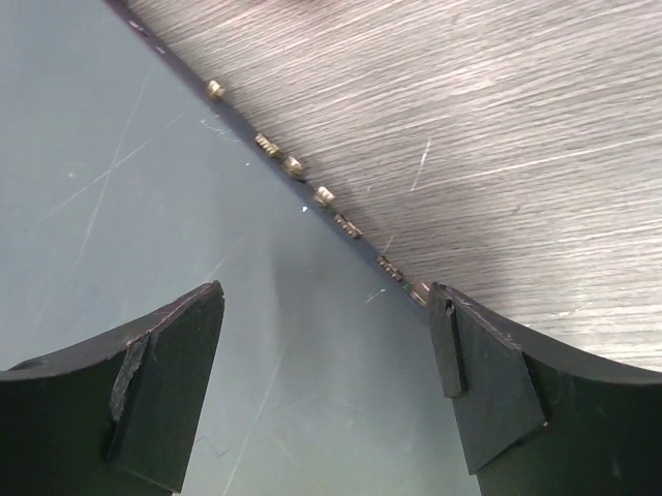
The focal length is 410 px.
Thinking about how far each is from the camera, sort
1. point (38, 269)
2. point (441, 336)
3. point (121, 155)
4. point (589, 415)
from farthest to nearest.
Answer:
point (38, 269) → point (121, 155) → point (441, 336) → point (589, 415)

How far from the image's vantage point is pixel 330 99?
0.225 meters

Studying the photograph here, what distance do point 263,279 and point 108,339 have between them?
102 mm

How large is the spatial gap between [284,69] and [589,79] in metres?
0.155

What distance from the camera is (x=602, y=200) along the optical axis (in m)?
0.178

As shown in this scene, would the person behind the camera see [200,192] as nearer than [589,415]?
No

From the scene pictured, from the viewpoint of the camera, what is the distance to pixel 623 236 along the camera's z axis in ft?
0.575

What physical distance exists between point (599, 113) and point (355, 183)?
0.117m

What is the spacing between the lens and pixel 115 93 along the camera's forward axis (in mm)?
225

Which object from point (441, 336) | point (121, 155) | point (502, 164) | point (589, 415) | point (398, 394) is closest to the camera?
point (589, 415)

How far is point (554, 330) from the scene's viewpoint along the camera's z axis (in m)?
0.186

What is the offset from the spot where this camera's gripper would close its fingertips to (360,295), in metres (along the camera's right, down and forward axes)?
(0.015, 0.002, 0.025)

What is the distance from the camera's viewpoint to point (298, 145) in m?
0.232

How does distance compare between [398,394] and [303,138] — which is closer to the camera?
[398,394]

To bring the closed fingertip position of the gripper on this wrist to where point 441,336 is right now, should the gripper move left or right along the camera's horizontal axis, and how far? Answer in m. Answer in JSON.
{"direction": "right", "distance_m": 0.040}

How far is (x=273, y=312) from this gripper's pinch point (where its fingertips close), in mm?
49

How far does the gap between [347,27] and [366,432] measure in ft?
0.676

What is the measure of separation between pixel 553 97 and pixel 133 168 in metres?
0.215

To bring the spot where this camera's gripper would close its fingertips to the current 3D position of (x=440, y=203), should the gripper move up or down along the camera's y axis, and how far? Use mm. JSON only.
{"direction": "up", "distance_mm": 40}

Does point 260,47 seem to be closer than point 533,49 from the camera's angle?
No

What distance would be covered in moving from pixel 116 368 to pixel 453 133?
0.178 meters

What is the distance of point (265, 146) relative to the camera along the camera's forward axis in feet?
0.702

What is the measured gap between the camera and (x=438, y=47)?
0.665ft

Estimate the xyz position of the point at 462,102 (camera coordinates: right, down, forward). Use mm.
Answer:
(64, -71, 199)

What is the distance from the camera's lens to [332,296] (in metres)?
0.179

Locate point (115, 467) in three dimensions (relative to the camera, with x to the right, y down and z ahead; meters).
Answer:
(-0.043, 0.043, 0.079)

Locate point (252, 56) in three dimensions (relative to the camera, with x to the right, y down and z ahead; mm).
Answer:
(-48, -115, 243)
